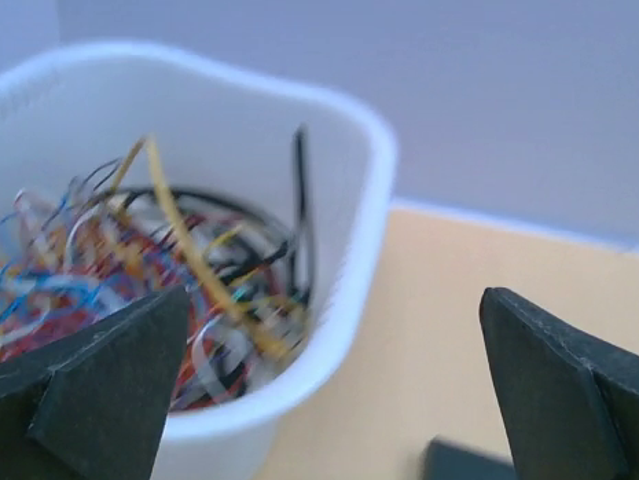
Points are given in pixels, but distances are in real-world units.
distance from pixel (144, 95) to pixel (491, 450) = 40.6 cm
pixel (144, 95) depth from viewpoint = 47.6 cm
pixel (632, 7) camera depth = 46.4 cm
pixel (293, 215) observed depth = 49.3 cm
